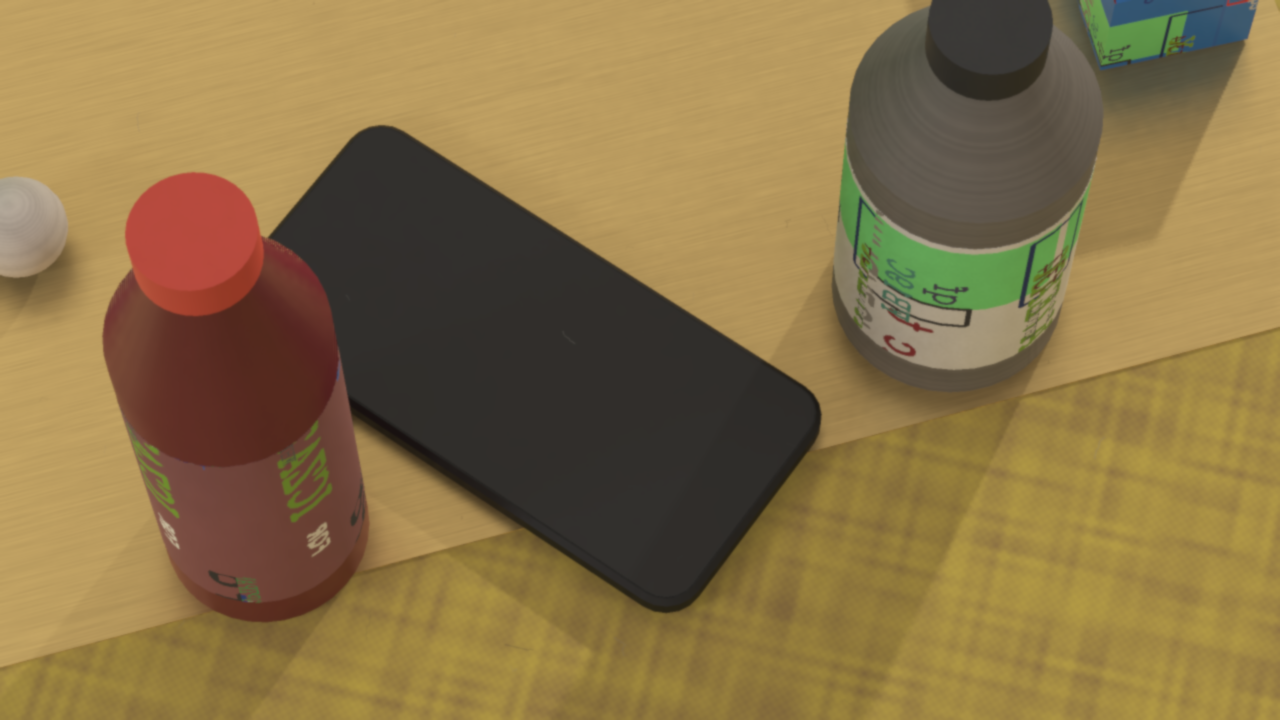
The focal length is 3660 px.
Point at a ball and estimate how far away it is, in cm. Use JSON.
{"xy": [29, 227], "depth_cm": 99.4}
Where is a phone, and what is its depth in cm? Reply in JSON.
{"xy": [544, 371], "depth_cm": 99.4}
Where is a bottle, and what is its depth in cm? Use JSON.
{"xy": [963, 191], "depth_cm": 90.3}
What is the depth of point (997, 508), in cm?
98.6
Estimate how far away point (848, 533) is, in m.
0.984
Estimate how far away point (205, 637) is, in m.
0.972
